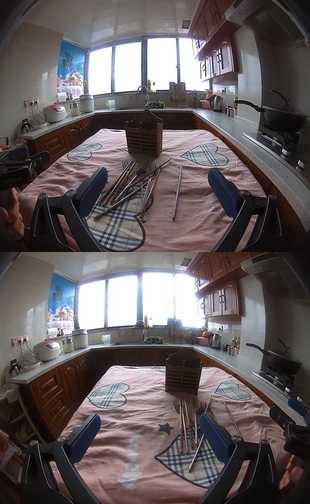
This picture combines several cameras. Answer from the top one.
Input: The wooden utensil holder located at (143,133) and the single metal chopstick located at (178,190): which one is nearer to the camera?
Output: the single metal chopstick
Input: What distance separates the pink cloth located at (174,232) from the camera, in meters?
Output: approximately 0.172 meters
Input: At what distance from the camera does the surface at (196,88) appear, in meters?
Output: approximately 2.117 meters
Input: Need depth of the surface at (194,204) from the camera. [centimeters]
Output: approximately 24.3 centimeters
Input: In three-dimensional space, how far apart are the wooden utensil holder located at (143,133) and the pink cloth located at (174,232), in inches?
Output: approximately 14.5 inches
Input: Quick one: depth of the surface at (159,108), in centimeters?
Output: approximately 174.1 centimeters
